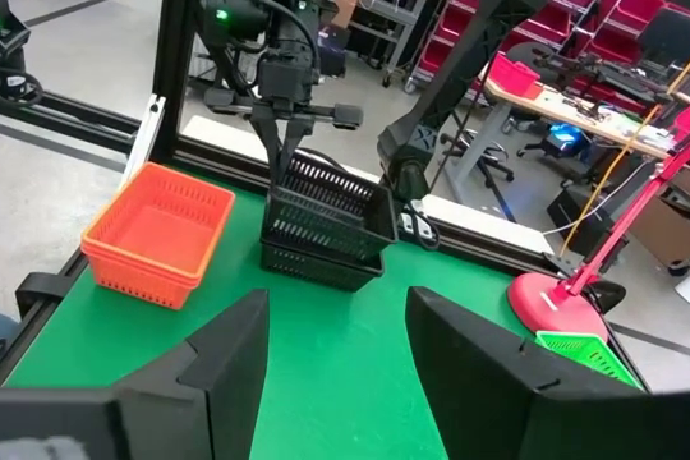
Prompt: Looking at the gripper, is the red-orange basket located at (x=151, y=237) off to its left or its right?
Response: left

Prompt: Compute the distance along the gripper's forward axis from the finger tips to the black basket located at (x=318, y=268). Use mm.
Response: 352

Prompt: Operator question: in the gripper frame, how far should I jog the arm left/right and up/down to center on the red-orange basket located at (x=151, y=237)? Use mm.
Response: 178 left / 116 down

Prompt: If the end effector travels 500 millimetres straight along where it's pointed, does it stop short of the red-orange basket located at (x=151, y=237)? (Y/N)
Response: N

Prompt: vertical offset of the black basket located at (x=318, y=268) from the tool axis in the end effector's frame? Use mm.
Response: 157 down

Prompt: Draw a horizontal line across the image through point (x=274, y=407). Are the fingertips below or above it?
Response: above

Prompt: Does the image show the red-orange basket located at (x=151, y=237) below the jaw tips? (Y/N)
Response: N

